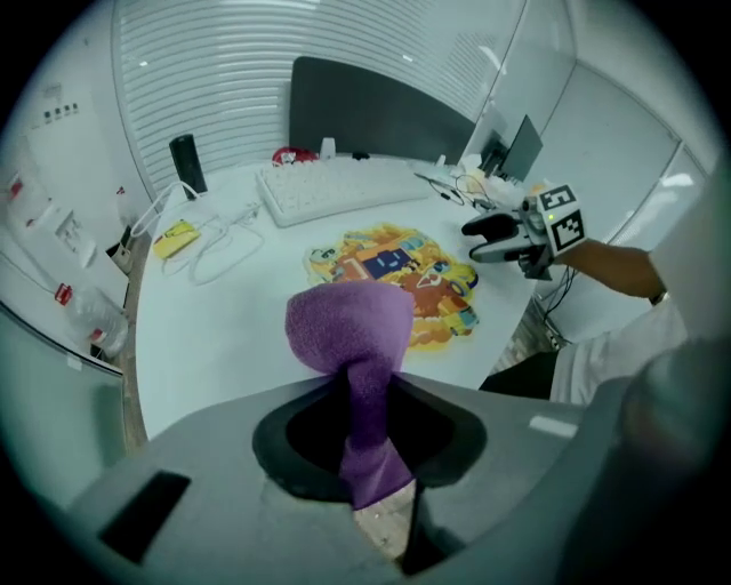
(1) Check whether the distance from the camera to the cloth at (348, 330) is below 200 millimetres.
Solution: Yep.
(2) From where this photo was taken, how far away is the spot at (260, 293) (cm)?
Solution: 16.4
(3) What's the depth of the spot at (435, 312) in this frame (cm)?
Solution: 19.5
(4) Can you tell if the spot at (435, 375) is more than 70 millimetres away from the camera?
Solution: Yep.
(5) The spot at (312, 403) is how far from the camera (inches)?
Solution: 2.4
